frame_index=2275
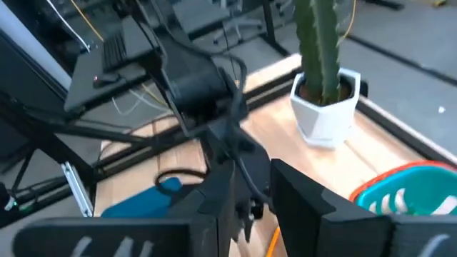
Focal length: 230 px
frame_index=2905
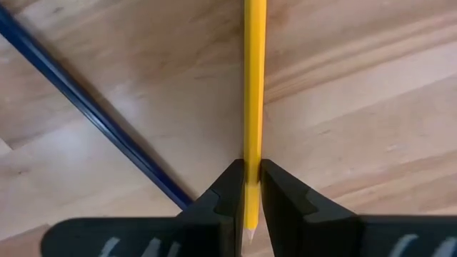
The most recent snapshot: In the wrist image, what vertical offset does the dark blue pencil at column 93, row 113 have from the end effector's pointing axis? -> Offset is 2.7 cm up.
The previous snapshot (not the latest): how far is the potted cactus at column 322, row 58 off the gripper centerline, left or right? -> Just about 14.8 cm to the right.
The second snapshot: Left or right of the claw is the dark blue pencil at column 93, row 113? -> Left, I think.
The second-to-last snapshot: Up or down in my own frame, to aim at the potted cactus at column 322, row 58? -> Move the hand up.
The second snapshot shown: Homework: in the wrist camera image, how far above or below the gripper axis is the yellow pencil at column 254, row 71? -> Jog 4.5 cm up.
